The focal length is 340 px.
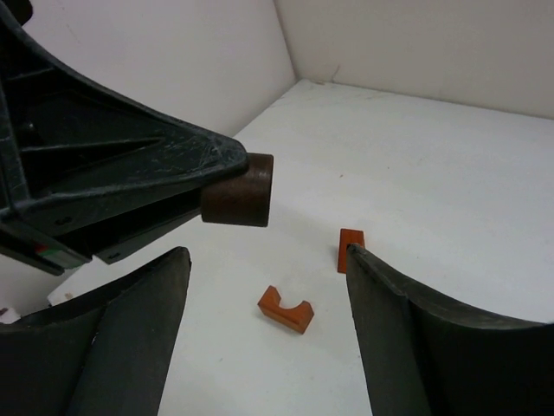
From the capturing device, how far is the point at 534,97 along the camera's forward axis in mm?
527

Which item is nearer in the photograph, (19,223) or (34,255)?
(19,223)

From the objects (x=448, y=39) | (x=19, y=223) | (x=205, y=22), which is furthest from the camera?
(x=205, y=22)

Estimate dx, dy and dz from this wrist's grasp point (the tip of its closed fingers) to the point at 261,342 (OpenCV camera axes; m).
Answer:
(-0.015, 0.137, 0.255)

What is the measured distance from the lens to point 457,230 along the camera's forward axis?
0.436 metres

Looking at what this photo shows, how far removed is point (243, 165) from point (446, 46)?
0.572 meters

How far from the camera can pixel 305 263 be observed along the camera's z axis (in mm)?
462

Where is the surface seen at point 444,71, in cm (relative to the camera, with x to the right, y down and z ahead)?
(28.9, -24.2, 59.1)

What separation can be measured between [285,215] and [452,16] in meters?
0.403

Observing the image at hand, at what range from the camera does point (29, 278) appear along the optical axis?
563 millimetres

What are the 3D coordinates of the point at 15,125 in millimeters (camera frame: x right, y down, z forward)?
(-91, -29, 116)

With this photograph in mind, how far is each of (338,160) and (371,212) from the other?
134mm

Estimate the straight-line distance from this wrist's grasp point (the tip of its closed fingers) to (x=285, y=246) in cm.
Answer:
34.5

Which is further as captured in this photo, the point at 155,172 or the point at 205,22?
the point at 205,22

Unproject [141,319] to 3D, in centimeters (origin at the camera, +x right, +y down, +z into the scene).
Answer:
(-4.1, 3.2, 10.1)

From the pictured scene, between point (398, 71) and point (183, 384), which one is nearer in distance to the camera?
point (183, 384)

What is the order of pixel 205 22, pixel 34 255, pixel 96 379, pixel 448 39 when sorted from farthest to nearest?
1. pixel 205 22
2. pixel 448 39
3. pixel 34 255
4. pixel 96 379

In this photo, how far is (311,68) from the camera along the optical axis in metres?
0.792

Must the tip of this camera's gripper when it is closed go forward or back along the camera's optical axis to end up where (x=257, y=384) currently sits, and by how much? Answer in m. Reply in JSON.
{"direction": "forward", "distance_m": 0.224}

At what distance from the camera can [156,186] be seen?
12.5 centimetres

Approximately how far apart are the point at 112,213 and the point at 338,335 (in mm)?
323

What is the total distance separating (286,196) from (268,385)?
0.286 meters

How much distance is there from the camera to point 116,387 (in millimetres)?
86

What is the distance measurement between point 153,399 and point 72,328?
5.5cm

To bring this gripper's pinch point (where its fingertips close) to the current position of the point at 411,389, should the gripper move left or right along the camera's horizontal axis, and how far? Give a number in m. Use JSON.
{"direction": "right", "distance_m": 0.036}

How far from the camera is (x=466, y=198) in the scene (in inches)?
18.33

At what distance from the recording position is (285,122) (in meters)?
0.714
